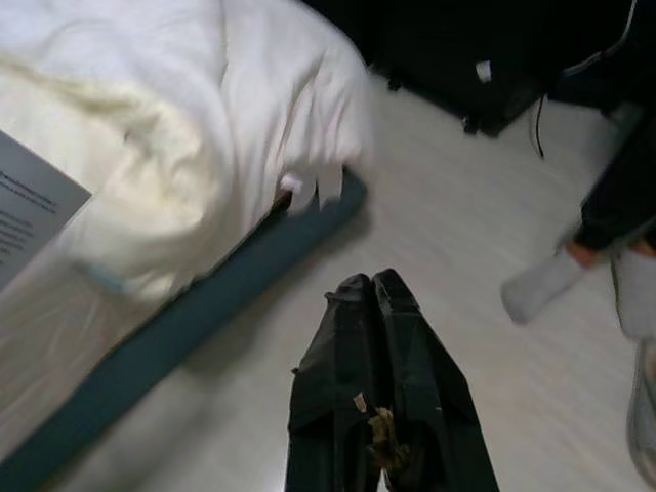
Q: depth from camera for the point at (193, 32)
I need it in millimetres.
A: Its depth is about 480 millimetres.
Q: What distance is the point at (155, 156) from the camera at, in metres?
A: 0.377 metres.
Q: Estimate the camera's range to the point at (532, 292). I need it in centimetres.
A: The camera is 85.0 centimetres from the point at (532, 292).
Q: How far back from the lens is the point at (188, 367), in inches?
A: The camera is 30.7 inches from the point at (188, 367).
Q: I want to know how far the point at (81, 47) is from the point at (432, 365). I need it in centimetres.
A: I'd say 48.8 centimetres.
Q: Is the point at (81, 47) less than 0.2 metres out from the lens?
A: no
